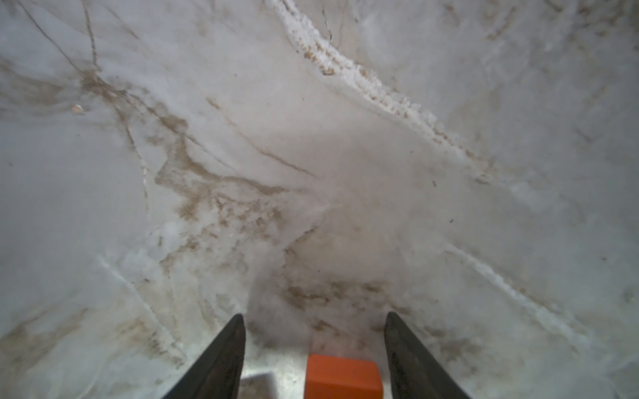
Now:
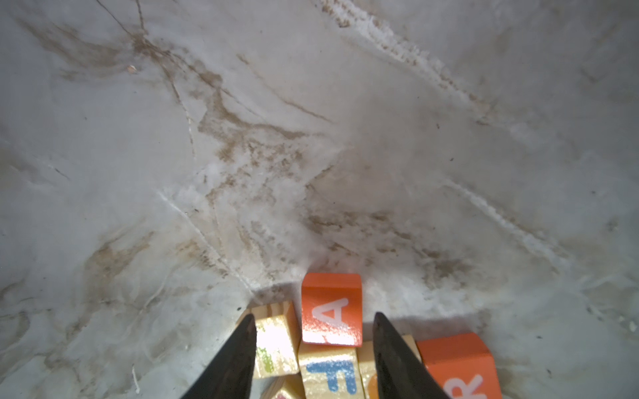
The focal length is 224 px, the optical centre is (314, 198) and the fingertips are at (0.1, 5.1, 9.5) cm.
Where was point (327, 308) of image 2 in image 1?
out of view
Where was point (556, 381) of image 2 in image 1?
out of view
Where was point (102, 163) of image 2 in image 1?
[26, 220]
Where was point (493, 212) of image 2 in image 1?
[500, 282]
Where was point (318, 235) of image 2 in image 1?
[300, 311]
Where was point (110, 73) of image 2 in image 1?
[49, 112]
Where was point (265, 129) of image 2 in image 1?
[237, 183]
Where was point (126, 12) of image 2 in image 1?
[76, 45]
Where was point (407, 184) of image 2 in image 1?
[404, 249]
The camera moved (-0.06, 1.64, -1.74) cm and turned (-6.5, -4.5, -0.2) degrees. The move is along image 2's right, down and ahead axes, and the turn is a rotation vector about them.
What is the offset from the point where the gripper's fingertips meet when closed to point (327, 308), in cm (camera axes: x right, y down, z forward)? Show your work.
Match in image 1: out of view, so can't triangulate
Depth ≈ 10.9 cm
Right of the camera ≈ 0.6 cm
Down from the camera ≈ 5.0 cm
Offset = (right, down, depth) − fingertips = (0.6, 5.0, 10.9) − (0.1, 5.1, 9.5) = (0.5, -0.1, 1.4) cm
Is that point where the fingertips would close? maybe
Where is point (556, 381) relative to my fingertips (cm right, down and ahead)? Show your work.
Match in image 1: out of view, so can't triangulate
Depth ≈ 11.2 cm
Right of the camera ≈ 12.1 cm
Down from the camera ≈ 8.6 cm
Offset = (right, down, depth) − fingertips = (12.1, 8.6, 11.2) − (0.1, 5.1, 9.5) = (12.0, 3.5, 1.7) cm
Is that point where the fingertips would close? no
